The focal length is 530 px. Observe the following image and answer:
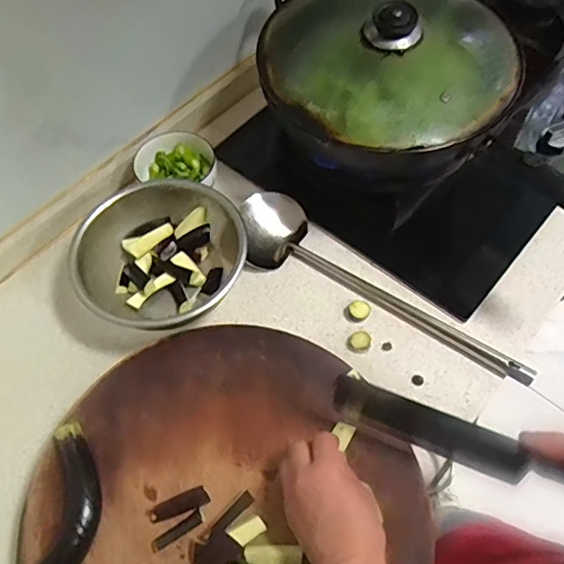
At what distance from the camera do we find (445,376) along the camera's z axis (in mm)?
615

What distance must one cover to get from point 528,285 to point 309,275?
0.28 meters

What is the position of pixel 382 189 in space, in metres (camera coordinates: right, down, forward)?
(0.130, -0.119, 0.691)

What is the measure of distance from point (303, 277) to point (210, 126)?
29.8 centimetres

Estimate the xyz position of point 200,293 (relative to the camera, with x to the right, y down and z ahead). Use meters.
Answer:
(-0.103, 0.014, 0.673)

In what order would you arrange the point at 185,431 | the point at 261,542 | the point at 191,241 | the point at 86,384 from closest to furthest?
1. the point at 261,542
2. the point at 185,431
3. the point at 86,384
4. the point at 191,241

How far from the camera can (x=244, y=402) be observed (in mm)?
574

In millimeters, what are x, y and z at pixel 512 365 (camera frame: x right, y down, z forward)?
(260, 95, 603)

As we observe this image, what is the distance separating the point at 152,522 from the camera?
1.684ft

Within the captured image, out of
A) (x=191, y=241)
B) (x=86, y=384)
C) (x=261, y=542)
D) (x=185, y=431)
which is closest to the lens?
(x=261, y=542)

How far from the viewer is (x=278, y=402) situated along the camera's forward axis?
0.57 meters

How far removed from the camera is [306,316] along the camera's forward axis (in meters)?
0.66

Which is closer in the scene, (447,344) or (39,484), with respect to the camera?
(39,484)

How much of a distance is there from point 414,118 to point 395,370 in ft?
0.94

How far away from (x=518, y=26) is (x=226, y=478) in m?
0.85

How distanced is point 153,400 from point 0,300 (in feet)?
0.90

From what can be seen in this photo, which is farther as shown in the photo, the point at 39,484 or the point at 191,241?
the point at 191,241

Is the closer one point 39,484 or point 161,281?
point 39,484

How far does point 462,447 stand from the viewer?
473 millimetres

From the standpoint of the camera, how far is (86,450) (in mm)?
528

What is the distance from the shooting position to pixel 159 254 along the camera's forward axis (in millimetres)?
689

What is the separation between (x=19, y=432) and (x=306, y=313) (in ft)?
1.17

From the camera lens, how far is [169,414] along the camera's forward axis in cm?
56.3
